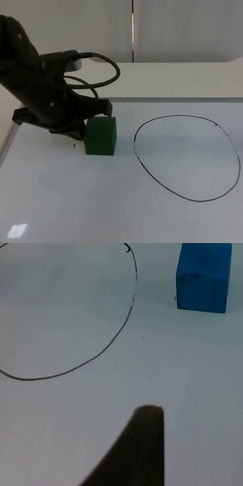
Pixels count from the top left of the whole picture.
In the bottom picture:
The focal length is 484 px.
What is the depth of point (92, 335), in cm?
46.5
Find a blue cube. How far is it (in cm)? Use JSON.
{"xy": [203, 275], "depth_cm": 44.1}
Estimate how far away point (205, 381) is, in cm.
42.6
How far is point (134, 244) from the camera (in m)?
0.55
